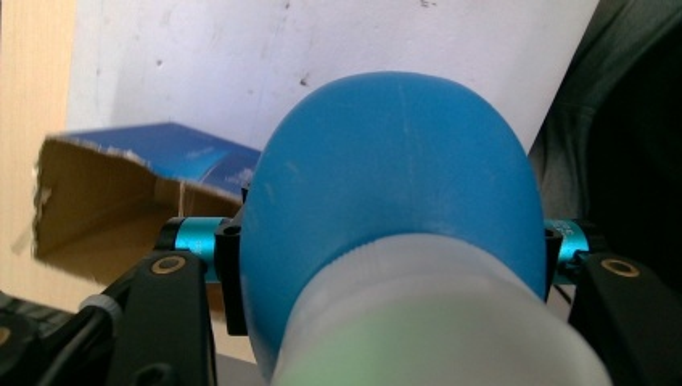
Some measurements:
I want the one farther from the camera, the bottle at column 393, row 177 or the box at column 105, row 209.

box

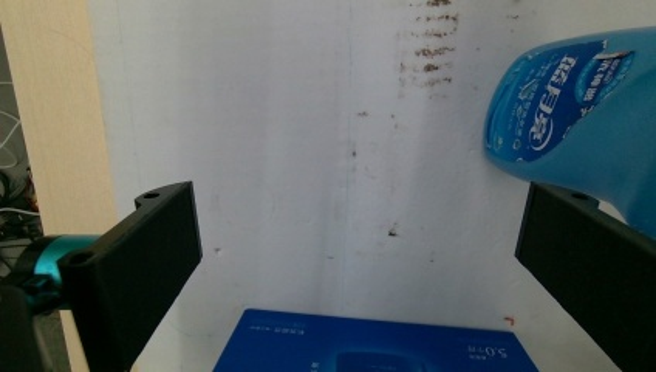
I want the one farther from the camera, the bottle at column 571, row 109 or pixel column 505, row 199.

pixel column 505, row 199

